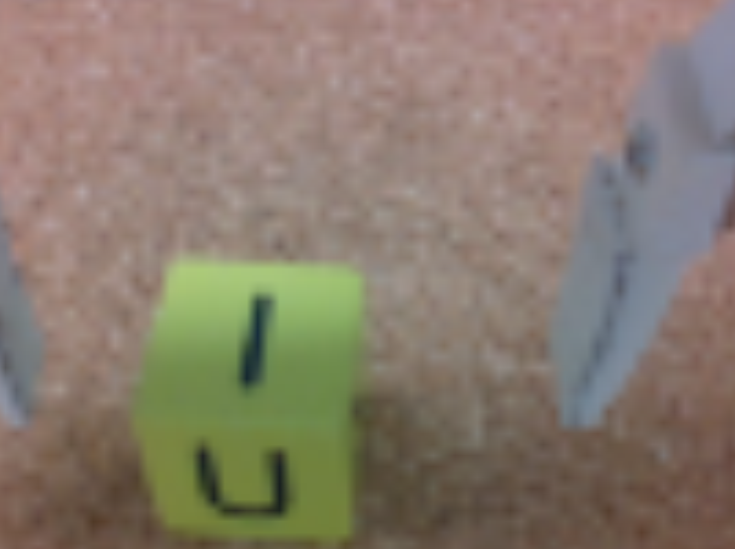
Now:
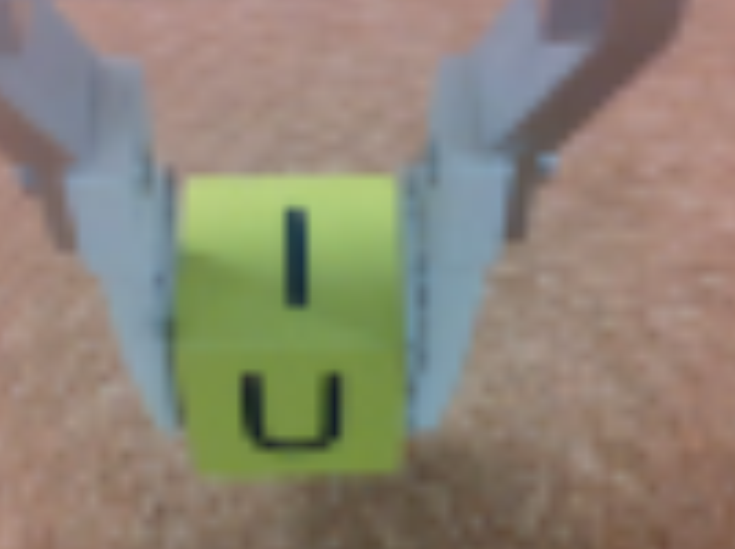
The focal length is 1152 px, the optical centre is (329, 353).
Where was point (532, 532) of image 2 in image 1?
[481, 444]
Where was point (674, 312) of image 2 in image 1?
[510, 211]
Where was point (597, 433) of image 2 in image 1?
[498, 336]
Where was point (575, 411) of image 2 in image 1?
[468, 323]
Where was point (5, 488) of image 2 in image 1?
out of view
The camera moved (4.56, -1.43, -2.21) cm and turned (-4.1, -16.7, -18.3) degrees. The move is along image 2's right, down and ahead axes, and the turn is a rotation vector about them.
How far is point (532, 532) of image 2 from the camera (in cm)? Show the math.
Same point in image 1: (481, 444)
Lens distortion: small
Without the rotation = (481, 444) rotated by (4.1, 16.7, 18.3) degrees = (812, 469)
Parallax in x = 812 − 532 = 280 px
Pixels from centre = 812 − 329 = 483 px
Depth = (focal length × move right − pixels from centre × move ahead) ÷ parallax = (1152 × 4.56 − 483 × (-2.21)) ÷ 280 = (5253.12 − (-1067.43)) ÷ 280 = 6320.55 ÷ 280 = 22.6 cm
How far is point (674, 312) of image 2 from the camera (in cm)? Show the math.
Same point in image 1: (510, 211)
Lens distortion: small
Without the rotation = (510, 211) rotated by (4.1, 16.7, 18.3) degrees = (935, 238)
Parallax in x = 935 − 674 = 261 px
Pixels from centre = 935 − 329 = 606 px
Depth = (focal length × move right − pixels from centre × move ahead) ÷ parallax = (1152 × 4.56 − 606 × (-2.21)) ÷ 261 = (5253.12 − (-1339.26)) ÷ 261 = 6592.38 ÷ 261 = 25.3 cm
